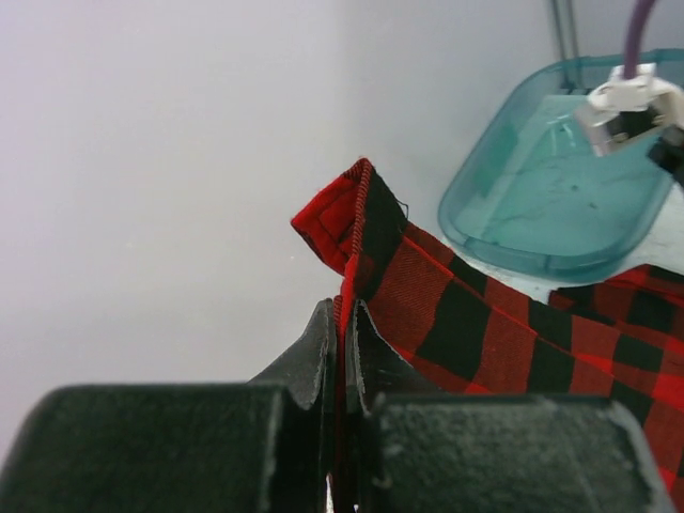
please estimate depth for the point at (114, 279)
(a) 367 mm
(b) 730 mm
(a)
Give me the depth of the point at (360, 81).
(a) 474 mm
(b) 1005 mm
(c) 224 mm
(d) 2132 mm
(a)
How far is the point at (24, 273) from where the picture was taken?
(a) 605 mm
(b) 173 mm
(c) 323 mm
(c)
From this vantage point, how far off is the point at (206, 63)?
(a) 100 mm
(b) 191 mm
(c) 365 mm
(d) 53 mm
(c)
Seen from the camera, which is farther off, the point at (370, 103) or the point at (180, 300)?
(a) the point at (370, 103)
(b) the point at (180, 300)
(a)
Please report the distance between the lens and the point at (120, 262).
(a) 238 mm
(b) 154 mm
(c) 366 mm
(d) 565 mm
(c)
